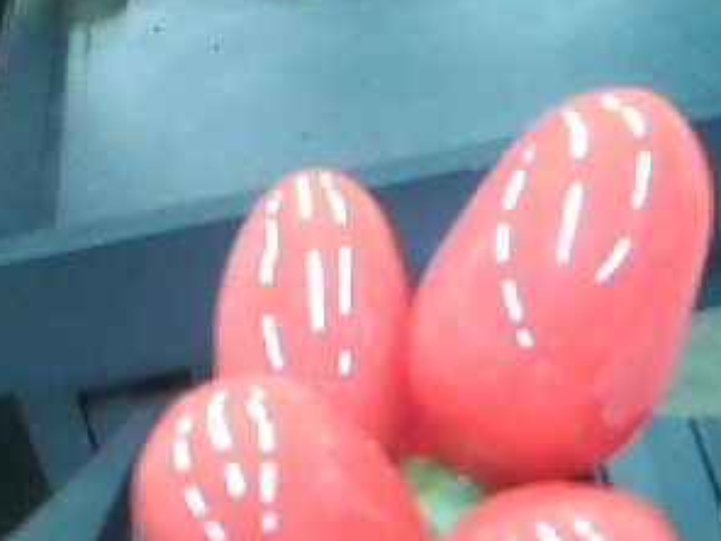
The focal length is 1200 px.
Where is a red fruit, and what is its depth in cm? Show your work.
Pixel: (559, 291)
Edge pixels: (452, 229), (681, 343)
Size in pixels = sqrt((681 - 452)^2 + (343 - 229)^2) = 256 px
True size: about 2.3 cm
Depth = focal length * true size / size in pixels = 1200 * 2.3 / 256 = 10.8 cm
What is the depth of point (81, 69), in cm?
109.5
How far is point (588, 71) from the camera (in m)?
0.986
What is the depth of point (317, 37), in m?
1.101
